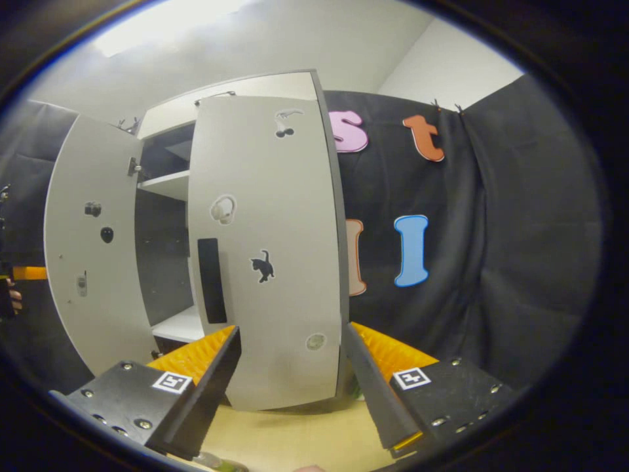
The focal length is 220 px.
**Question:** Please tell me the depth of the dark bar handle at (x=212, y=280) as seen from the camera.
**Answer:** 0.322 metres

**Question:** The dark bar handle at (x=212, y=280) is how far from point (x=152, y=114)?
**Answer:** 0.590 metres

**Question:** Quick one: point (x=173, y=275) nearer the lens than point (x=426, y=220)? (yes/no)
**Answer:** yes

